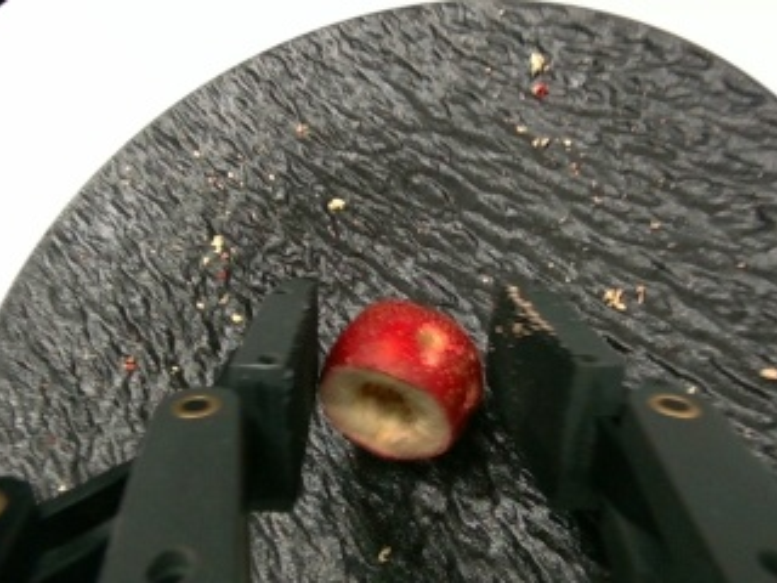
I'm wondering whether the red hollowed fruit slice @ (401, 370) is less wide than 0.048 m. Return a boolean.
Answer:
True
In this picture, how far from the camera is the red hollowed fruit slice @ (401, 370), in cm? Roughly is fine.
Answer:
8 cm.
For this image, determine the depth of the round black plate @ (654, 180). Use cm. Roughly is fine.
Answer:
12 cm.
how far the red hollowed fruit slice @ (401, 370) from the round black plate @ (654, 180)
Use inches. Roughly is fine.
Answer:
3 in.
